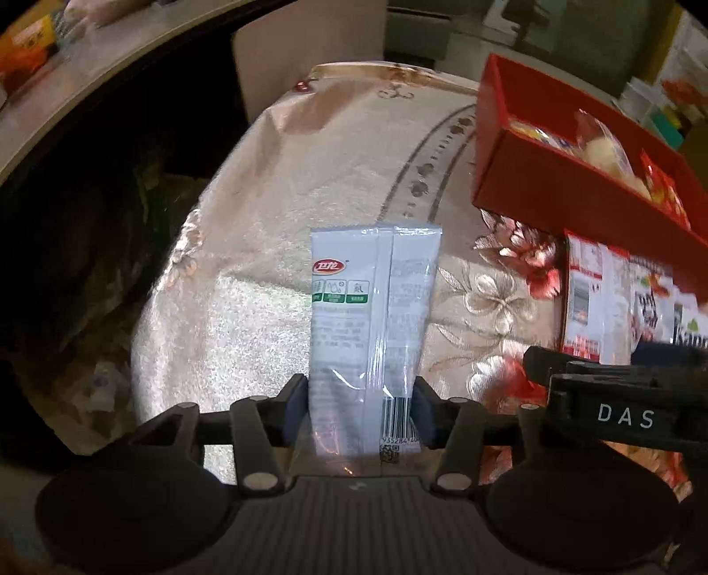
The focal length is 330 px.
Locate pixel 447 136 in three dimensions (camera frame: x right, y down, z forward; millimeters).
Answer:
(82, -153, 259)

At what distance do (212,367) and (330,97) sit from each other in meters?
0.242

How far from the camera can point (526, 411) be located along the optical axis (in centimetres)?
9.0

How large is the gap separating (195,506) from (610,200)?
0.257 metres

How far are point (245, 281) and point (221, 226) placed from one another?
41 millimetres

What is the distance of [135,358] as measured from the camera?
152 mm

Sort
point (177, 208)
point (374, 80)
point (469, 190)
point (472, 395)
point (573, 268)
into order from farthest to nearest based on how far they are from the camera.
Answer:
point (374, 80), point (177, 208), point (469, 190), point (573, 268), point (472, 395)

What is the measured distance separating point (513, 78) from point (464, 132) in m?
0.099

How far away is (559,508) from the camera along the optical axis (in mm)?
44

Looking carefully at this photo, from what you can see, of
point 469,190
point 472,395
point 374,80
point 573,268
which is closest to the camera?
point 472,395

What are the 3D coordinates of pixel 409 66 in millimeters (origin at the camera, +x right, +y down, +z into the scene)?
(61, -274, 296)

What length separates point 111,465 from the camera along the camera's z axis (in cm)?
5.3

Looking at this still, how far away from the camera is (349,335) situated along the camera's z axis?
0.151 meters

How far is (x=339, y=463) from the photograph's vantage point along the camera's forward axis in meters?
0.135

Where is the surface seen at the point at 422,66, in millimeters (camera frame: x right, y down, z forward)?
(190, -687, 737)

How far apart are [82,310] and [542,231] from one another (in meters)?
0.386

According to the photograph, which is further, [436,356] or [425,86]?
[425,86]

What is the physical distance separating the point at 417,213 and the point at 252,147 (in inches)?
5.00

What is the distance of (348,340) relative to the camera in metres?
0.151

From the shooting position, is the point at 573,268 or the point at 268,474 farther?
the point at 573,268

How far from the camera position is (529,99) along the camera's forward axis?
10.50 inches

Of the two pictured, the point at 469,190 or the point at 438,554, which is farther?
the point at 469,190

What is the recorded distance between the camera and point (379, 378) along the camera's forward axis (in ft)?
0.472
